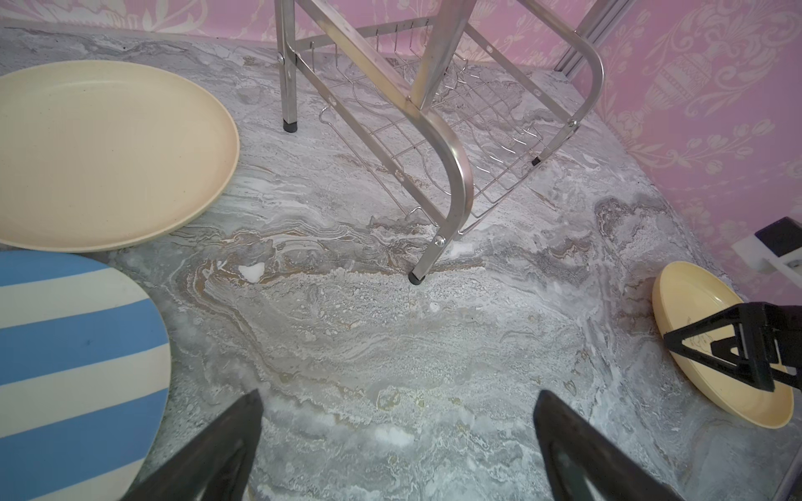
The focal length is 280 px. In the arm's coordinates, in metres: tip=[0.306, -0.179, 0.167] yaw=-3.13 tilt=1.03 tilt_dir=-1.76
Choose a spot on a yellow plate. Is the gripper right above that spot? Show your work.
Yellow plate: at (121, 141)
Spot straight below the gripper: (334, 417)
Error right in the image: about -0.224 m
Error up in the image: about 0.217 m
Image right, in the arm's axes = (cos(yaw), sin(yaw)) = (cos(-3.13), sin(-3.13)) = (-1.000, -0.012)
Image up, in the arm's axes = (-sin(yaw), cos(yaw)) = (0.012, -1.000)
Move = error right * image right + error up * image up = -0.224 * (-1.000, -0.012) + 0.217 * (0.012, -1.000) = (0.227, -0.214) m
Target = tip + move = (0.306, -0.179) + (0.227, -0.214) = (0.533, -0.393) m
Distance to move = sqrt(0.227^2 + (-0.214)^2) = 0.312 m
Lined up (within 0.02 m)? 0.312 >= 0.02, so no
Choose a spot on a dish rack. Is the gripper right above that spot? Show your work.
Dish rack: at (405, 103)
Spot straight below the gripper: (334, 417)
Error right in the image: about 0.011 m
Error up in the image: about 0.169 m
Image right, in the arm's axes = (cos(yaw), sin(yaw)) = (cos(-3.13), sin(-3.13)) = (-1.000, -0.012)
Image up, in the arm's axes = (-sin(yaw), cos(yaw)) = (0.012, -1.000)
Move = error right * image right + error up * image up = 0.011 * (-1.000, -0.012) + 0.169 * (0.012, -1.000) = (-0.009, -0.169) m
Target = tip + move = (0.306, -0.179) + (-0.009, -0.169) = (0.297, -0.348) m
Distance to move = sqrt((-0.009)^2 + (-0.169)^2) = 0.169 m
Lined up (within 0.02 m)? 0.169 >= 0.02, so no
